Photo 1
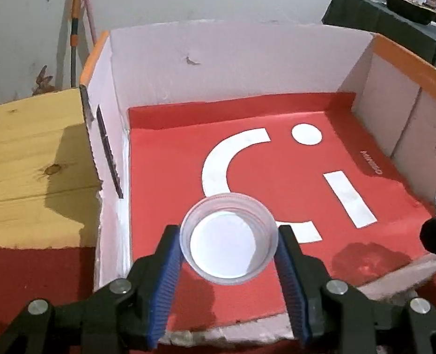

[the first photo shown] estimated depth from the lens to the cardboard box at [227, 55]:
25.4 centimetres
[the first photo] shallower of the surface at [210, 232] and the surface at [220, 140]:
The surface at [210, 232]
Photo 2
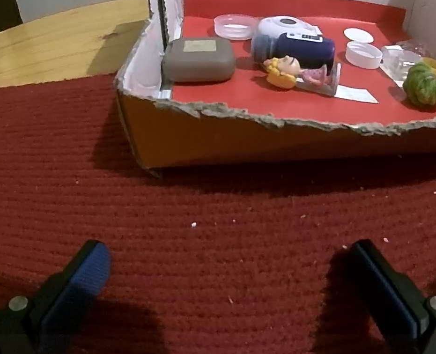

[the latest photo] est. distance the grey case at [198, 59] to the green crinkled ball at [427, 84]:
16.3 centimetres
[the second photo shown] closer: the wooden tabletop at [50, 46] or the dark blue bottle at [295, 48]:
The dark blue bottle
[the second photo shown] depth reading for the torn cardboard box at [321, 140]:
10.8 centimetres
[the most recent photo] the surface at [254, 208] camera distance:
13.0 centimetres
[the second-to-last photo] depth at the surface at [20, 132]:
29.1 centimetres
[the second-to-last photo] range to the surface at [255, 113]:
30.0 centimetres
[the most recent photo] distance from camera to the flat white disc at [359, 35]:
24.4 centimetres
